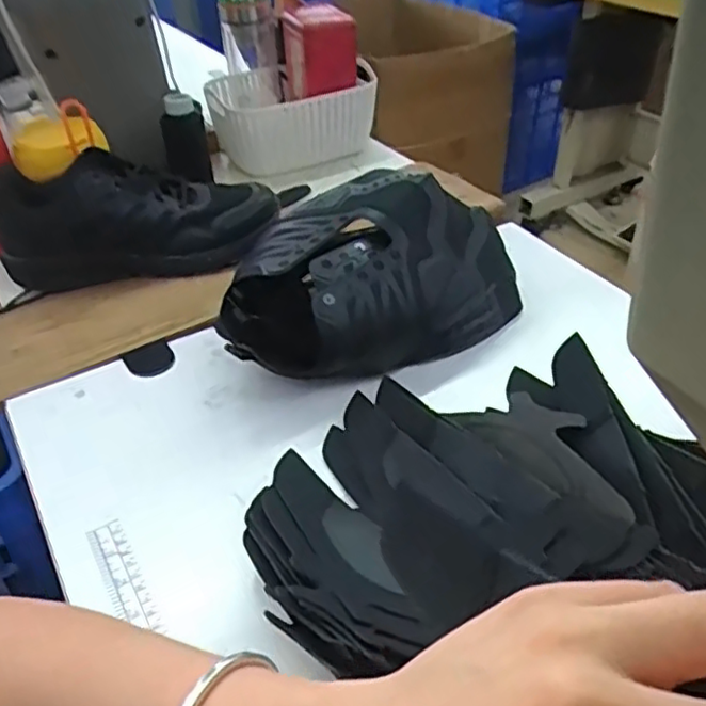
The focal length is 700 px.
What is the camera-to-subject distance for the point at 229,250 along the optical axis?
711 millimetres

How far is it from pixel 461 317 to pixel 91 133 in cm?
45.8

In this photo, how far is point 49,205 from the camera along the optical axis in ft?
2.171

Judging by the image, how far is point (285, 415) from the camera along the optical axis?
55.0 cm

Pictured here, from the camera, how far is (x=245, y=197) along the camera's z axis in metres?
0.723

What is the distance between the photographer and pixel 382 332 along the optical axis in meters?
0.548

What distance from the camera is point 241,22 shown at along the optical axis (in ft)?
2.801

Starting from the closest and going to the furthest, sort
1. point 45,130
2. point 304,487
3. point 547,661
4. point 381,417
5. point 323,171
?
point 547,661 → point 304,487 → point 381,417 → point 45,130 → point 323,171

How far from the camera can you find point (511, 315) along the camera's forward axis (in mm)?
628

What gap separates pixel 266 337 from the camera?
1.755 ft

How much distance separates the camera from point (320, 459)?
0.515 meters

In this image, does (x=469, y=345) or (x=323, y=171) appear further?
(x=323, y=171)

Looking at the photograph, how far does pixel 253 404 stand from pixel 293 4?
0.618 meters

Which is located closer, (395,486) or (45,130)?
(395,486)

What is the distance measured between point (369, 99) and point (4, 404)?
59.3cm

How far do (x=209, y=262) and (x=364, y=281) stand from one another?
0.731 ft

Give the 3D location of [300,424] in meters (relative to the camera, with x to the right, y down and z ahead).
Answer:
(-0.041, 0.055, 0.539)

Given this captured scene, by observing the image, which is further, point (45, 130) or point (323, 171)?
point (323, 171)

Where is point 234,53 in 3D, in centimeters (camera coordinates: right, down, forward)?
(-15.2, -38.3, 89.5)

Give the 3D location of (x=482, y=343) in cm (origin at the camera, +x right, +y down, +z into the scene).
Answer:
(11.3, -0.8, 60.9)

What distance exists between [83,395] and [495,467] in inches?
13.24

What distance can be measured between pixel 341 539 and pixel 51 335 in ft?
1.178

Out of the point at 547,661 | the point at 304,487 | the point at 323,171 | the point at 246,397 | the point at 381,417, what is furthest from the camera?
the point at 323,171
